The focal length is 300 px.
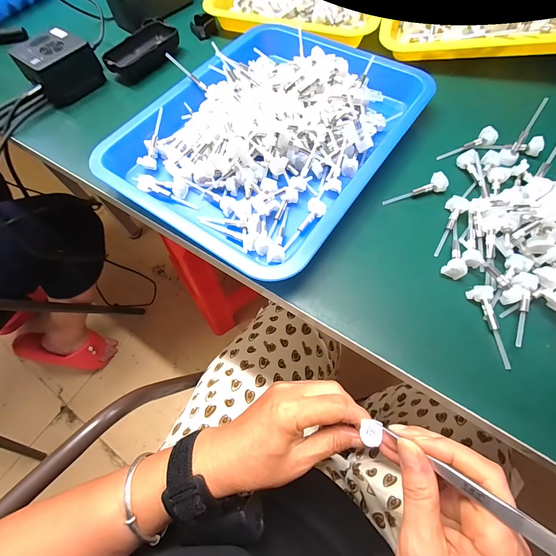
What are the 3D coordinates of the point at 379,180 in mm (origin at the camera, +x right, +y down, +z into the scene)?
(109, -105, 320)

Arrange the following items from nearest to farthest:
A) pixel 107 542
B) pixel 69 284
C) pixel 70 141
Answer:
pixel 107 542 → pixel 70 141 → pixel 69 284

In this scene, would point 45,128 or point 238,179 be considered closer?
point 238,179

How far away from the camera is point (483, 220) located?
272mm

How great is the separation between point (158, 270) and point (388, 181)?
1.000 m

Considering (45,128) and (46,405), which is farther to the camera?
(46,405)

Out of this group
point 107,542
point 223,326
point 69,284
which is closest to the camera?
point 107,542

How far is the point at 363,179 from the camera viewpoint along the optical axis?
280 mm

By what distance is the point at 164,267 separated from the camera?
113.3 centimetres

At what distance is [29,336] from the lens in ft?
2.803

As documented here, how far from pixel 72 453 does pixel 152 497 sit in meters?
0.169

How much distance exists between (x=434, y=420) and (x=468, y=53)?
510 millimetres

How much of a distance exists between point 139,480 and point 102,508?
1.18 inches

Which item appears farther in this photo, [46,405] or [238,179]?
[46,405]

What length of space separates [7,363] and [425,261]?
139.1 cm

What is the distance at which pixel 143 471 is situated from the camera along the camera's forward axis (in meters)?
0.243

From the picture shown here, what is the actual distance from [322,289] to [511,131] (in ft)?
0.948

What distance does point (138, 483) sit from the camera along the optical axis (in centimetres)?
23.6

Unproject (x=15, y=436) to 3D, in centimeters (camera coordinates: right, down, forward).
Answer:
(-87.6, 52.8, 98.8)

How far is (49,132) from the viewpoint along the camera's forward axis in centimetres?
38.1

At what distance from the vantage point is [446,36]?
0.385 m

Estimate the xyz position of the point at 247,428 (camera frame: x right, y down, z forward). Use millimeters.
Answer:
(-24, 118, 232)

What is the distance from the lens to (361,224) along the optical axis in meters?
0.292
